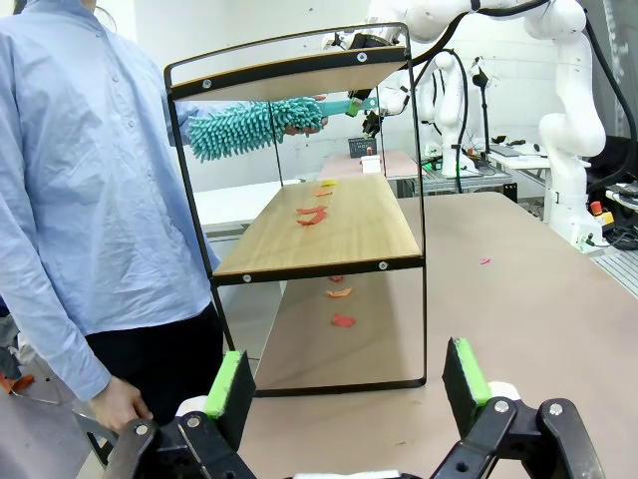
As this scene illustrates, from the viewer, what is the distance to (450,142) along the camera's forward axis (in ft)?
6.32

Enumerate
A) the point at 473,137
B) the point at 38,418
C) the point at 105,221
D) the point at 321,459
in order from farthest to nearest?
1. the point at 473,137
2. the point at 38,418
3. the point at 105,221
4. the point at 321,459

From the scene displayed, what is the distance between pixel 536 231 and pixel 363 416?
2.063ft

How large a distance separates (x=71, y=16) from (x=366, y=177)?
0.59 metres

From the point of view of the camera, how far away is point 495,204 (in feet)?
3.10

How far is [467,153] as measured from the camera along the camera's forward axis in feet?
7.30

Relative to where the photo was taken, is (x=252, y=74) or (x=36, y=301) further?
(x=36, y=301)

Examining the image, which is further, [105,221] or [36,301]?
[105,221]

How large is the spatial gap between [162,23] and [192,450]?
2.52m

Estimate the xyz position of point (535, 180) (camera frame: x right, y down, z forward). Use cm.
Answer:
(131.9, -39.6, 191.1)

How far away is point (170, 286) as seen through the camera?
0.53 metres

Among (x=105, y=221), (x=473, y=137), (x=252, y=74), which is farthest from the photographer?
(x=473, y=137)

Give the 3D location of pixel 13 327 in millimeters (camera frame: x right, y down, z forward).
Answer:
(-1640, 443, 1397)

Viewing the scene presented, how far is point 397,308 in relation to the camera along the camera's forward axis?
1.752 feet

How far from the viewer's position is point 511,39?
3.03m

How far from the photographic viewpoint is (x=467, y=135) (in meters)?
2.60

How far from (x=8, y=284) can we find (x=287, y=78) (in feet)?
1.30

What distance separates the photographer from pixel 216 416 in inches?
4.07

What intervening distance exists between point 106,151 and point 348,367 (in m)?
0.44

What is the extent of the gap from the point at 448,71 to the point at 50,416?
2.93 meters

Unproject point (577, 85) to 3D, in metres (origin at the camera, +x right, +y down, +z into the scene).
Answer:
(0.672, -0.416, 0.703)

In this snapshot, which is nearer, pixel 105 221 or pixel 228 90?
pixel 228 90

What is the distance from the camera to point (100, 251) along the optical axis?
43.7 centimetres
